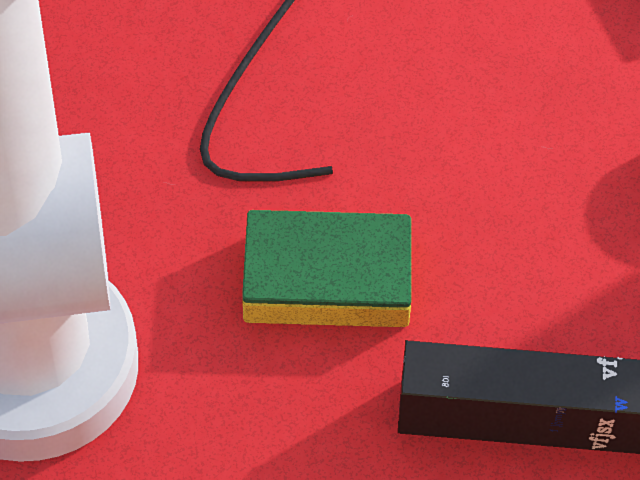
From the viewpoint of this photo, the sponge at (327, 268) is 1.193 meters away.
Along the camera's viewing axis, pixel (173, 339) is 1.198 meters out.
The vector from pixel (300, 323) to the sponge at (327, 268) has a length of 0.040 meters.
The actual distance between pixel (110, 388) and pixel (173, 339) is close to 0.074 meters.
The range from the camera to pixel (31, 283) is 1.020 meters.
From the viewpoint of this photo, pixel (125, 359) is 1.148 meters away.
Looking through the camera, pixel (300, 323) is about 1.202 meters away.
